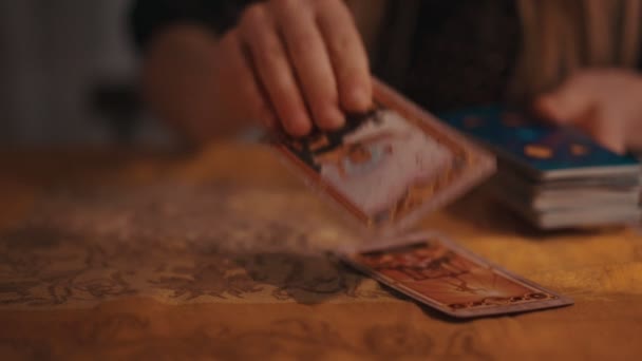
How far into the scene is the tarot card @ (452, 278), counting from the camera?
~42.8 cm
